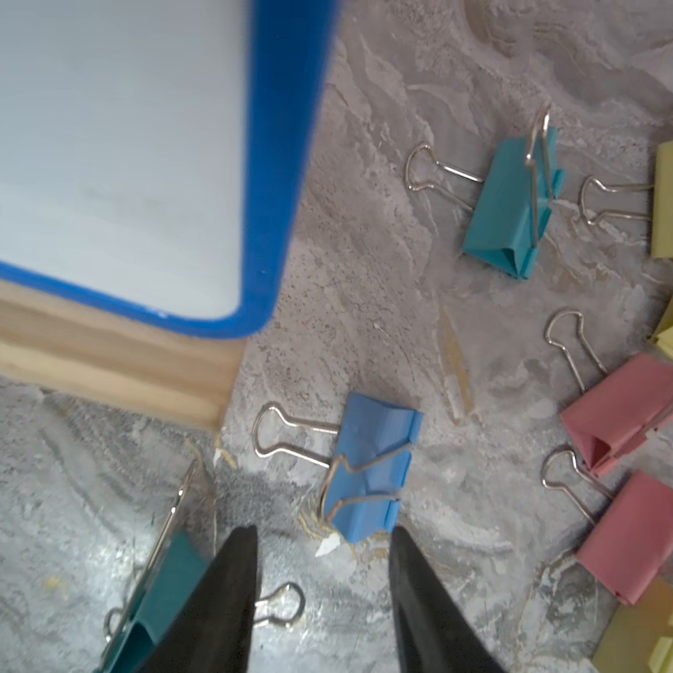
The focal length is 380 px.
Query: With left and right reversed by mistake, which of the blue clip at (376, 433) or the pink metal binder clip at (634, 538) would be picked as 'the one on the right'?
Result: the blue clip
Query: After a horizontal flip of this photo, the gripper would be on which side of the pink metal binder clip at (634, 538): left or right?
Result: right
